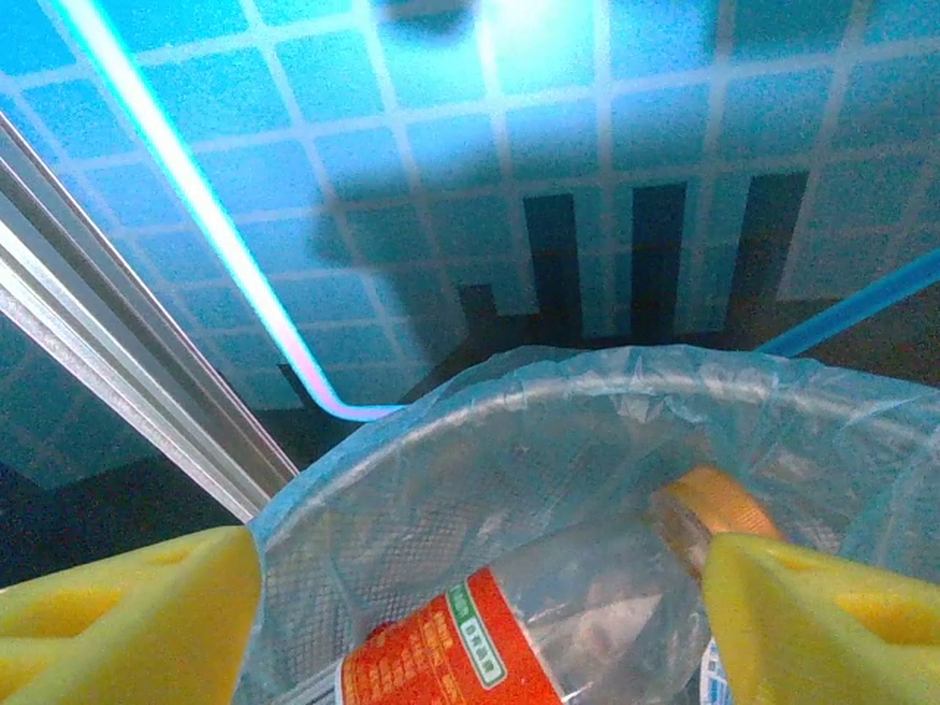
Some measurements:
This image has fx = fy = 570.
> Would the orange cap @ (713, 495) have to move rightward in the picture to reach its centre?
no
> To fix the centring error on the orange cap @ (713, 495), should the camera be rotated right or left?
right
